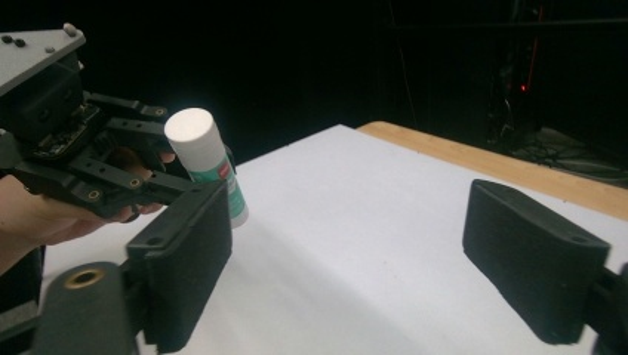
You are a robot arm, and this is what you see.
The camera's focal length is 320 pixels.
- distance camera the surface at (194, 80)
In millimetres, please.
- ~1028 millimetres.
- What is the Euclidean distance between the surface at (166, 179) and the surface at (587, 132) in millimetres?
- ~1988 millimetres.
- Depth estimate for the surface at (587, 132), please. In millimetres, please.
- ~1562 millimetres.
